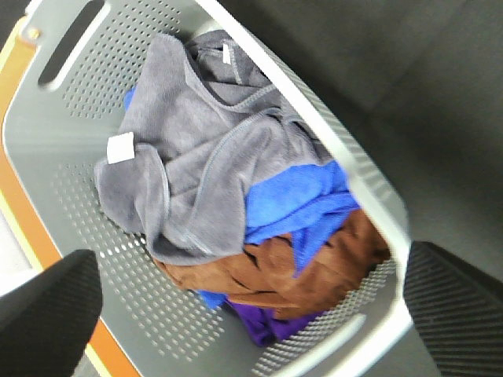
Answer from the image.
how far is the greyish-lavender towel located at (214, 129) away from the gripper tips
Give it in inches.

12.2 inches.

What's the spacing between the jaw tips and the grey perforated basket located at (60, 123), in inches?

16.7 inches.

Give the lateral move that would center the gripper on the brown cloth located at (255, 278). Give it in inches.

0.4 inches right.

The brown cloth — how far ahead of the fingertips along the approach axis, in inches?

9.4 inches.

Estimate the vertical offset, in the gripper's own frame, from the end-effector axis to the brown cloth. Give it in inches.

7.0 inches down.

